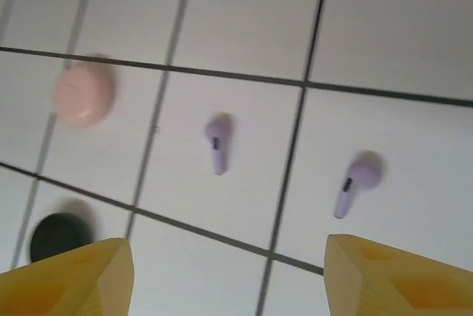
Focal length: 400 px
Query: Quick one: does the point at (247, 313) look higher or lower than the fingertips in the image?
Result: lower
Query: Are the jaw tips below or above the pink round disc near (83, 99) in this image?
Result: below
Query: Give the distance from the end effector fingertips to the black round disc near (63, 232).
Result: roughly 21.9 cm
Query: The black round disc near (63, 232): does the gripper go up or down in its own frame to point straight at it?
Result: down
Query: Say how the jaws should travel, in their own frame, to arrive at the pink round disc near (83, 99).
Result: left 10.1 cm, down 4.7 cm, forward 19.0 cm
